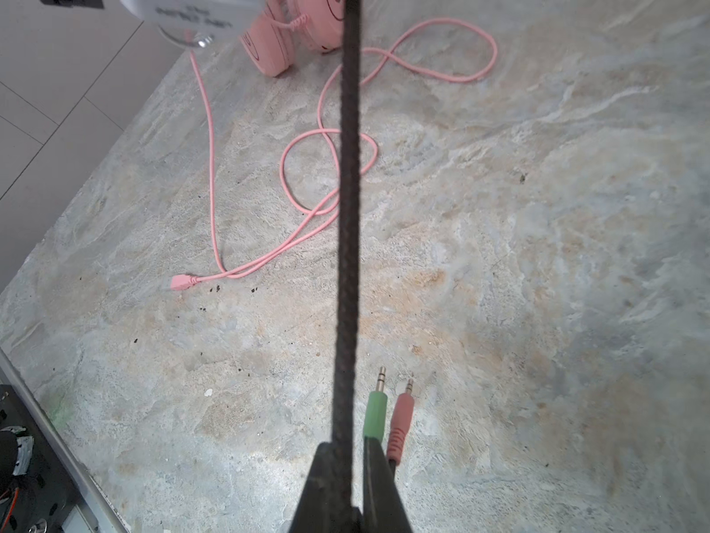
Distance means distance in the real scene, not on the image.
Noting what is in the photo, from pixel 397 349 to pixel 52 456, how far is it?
1.241ft

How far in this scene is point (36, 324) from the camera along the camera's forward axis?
392mm

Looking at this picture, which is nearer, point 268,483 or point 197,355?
point 268,483

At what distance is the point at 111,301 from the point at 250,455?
270mm

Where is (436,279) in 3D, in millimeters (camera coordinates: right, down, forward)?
(72, 12, 265)

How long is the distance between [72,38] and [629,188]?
742mm

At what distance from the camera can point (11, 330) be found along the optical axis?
40.1 centimetres

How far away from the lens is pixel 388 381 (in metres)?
0.243

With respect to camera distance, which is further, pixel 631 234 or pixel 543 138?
pixel 543 138

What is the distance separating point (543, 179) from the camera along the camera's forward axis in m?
0.274

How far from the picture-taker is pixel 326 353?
26.7 cm

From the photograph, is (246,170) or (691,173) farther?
(246,170)

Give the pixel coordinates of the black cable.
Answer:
(349, 231)

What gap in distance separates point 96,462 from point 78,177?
0.459 metres

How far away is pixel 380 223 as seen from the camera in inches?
11.90

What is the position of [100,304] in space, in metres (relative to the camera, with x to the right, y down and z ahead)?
(-0.323, 0.045, 0.371)

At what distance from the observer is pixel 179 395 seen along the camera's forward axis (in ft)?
0.956

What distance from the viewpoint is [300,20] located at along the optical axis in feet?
1.170
